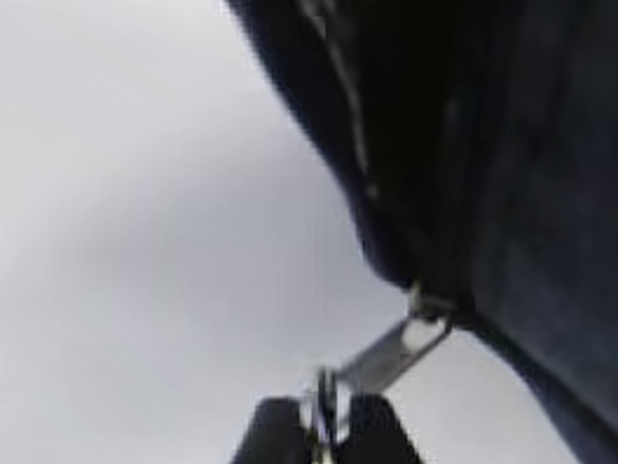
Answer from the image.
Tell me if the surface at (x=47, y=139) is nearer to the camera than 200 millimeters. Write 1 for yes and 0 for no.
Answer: 0
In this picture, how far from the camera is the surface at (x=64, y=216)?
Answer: About 265 millimeters.
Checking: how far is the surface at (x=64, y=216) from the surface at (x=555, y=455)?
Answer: I'd say 124 millimeters.
